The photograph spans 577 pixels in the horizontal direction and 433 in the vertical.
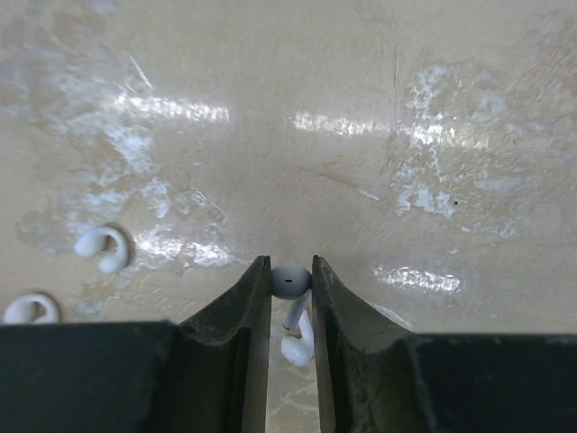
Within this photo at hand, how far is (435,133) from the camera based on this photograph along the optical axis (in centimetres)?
17.7

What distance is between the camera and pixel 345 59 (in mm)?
175

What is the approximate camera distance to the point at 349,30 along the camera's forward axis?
173 mm

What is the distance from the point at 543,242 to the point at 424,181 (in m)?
0.069

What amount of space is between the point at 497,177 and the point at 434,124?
0.137 ft

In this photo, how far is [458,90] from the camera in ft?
0.567

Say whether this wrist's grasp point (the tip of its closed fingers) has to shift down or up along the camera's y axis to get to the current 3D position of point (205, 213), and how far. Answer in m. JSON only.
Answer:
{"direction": "up", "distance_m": 0.023}

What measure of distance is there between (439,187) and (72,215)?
20.3cm

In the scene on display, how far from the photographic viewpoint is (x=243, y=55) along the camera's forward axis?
0.179 meters

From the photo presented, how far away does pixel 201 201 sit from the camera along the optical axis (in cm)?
19.4

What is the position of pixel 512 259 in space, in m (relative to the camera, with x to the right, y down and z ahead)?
(0.113, 0.019, 0.183)

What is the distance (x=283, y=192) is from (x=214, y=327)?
119 mm

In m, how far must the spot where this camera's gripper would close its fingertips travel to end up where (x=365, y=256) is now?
0.056

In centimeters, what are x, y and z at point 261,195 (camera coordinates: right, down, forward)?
(-1.8, -1.4, 19.0)

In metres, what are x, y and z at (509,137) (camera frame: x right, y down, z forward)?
(0.106, -0.042, 0.174)

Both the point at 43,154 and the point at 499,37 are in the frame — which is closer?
the point at 499,37

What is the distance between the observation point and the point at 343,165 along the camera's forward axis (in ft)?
0.603

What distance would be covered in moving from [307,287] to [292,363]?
0.085 meters

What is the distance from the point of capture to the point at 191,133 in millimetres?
188

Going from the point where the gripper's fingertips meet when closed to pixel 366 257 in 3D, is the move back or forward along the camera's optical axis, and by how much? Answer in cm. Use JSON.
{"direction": "forward", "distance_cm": 4.1}

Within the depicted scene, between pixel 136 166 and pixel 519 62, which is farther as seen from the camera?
pixel 136 166

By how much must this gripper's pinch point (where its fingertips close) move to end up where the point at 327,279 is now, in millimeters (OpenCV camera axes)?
(12, 0, -37)

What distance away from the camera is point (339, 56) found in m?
0.175

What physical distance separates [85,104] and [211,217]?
0.303 ft
